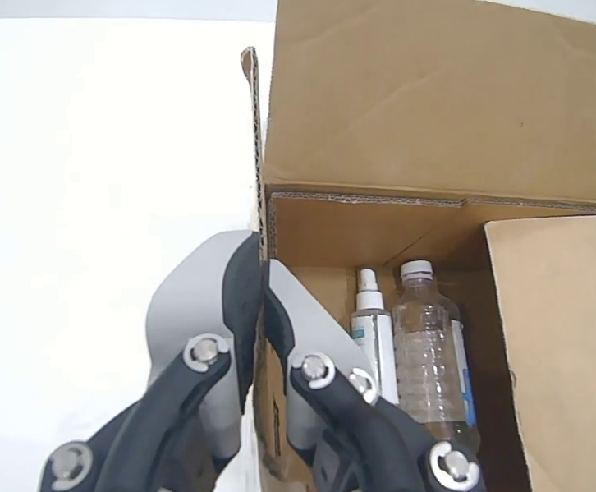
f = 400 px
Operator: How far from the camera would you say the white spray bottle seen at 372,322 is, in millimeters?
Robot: 334 mm
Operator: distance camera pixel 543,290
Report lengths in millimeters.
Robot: 295 mm
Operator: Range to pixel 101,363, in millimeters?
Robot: 336 mm
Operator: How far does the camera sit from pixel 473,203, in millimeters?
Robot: 288 mm
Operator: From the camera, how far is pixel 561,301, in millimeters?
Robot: 292 mm
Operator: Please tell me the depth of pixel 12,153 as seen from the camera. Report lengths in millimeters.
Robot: 385 mm
